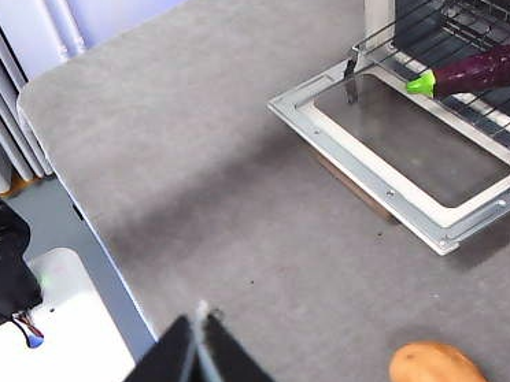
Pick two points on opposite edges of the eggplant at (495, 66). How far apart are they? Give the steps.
Actual size ≈ 4.0 cm
Endpoints: (491, 49), (500, 87)
Size in the image = √((500 - 491)² + (87 - 49)²) = 39 px
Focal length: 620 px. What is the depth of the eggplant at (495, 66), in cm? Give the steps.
Distance = focal length · actual size / size in the image = 620 · 4.0 / 39 = 63.6 cm
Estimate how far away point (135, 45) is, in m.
0.959
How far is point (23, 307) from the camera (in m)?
0.666
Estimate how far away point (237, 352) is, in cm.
11.0
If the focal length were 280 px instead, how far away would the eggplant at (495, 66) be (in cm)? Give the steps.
Distance = focal length · actual size / size in the image = 280 · 4.0 / 39 = 28.7 cm
